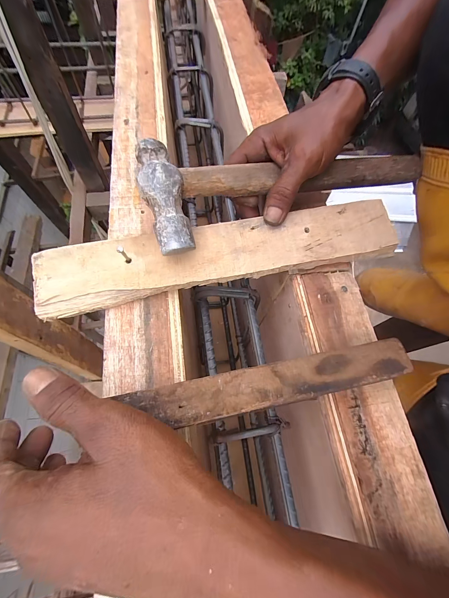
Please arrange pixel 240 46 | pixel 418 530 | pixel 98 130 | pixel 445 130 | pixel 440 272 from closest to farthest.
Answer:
pixel 418 530 < pixel 445 130 < pixel 440 272 < pixel 240 46 < pixel 98 130

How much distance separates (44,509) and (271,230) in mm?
245

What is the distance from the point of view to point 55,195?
234.9cm

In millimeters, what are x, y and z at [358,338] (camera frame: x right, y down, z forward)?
(125, 37, 241)

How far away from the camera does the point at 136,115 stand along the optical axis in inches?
13.94

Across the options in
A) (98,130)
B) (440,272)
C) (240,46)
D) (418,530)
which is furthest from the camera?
(98,130)

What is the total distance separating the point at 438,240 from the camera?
321 mm

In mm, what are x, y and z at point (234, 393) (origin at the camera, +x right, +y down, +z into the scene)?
(7, 69, 187)

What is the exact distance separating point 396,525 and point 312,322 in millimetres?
159

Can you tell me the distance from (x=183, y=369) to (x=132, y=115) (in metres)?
0.349

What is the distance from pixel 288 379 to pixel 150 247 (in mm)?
165

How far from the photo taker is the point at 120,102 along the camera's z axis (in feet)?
1.191

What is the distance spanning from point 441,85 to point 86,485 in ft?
1.272

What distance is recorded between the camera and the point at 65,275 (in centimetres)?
22.7

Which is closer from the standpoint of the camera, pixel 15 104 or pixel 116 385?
pixel 116 385

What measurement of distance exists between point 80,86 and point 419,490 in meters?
1.335

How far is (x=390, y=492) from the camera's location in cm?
19.4

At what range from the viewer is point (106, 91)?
3.534ft

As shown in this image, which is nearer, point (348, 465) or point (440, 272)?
point (348, 465)

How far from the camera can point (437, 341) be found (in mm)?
492

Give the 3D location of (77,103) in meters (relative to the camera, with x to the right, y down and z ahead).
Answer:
(-0.530, -0.708, 0.938)

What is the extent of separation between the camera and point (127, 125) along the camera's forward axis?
346 millimetres

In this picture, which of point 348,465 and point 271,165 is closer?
point 348,465
